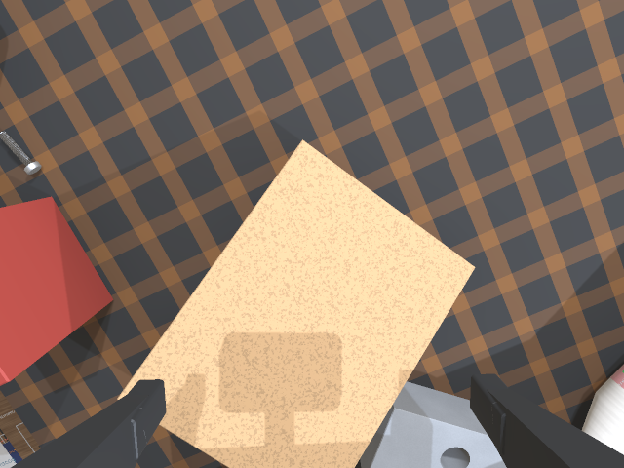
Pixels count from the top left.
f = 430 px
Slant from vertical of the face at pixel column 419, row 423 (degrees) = 90°
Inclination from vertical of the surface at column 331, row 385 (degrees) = 70°
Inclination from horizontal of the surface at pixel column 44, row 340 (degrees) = 90°
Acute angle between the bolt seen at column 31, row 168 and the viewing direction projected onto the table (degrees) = 42°
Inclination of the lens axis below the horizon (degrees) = 77°
